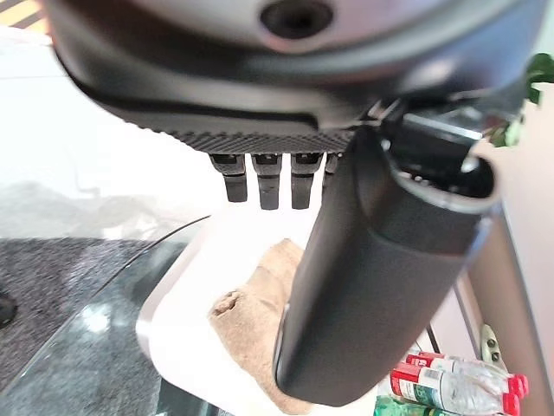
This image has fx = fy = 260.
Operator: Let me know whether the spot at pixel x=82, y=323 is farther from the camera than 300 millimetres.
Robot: yes
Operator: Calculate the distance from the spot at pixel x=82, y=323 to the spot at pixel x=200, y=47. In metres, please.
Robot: 0.647 metres
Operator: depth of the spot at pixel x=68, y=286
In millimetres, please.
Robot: 504 millimetres
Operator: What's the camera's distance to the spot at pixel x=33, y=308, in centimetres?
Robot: 46.7 centimetres
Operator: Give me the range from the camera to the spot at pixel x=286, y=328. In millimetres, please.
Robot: 106 millimetres
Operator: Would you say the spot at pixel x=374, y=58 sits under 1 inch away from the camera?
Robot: no
